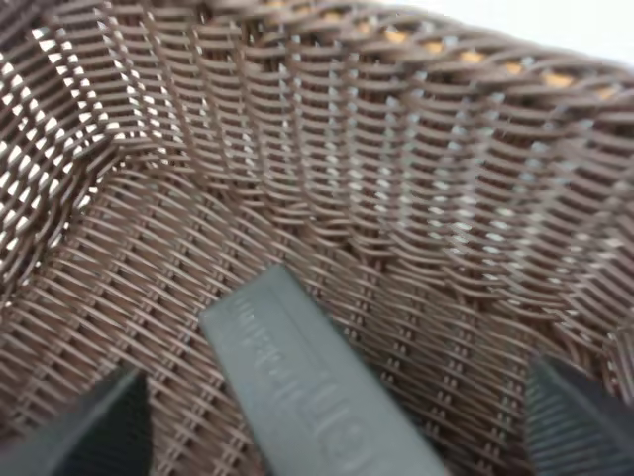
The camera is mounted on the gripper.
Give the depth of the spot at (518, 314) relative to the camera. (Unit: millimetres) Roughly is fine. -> 252
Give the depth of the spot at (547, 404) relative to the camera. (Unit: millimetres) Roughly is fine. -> 99
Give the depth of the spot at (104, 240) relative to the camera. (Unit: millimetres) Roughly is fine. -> 291
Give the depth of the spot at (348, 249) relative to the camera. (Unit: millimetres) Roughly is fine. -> 276
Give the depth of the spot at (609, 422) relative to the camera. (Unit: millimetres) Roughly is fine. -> 89
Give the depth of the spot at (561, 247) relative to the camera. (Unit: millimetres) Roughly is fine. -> 223
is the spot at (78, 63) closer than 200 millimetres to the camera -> No.
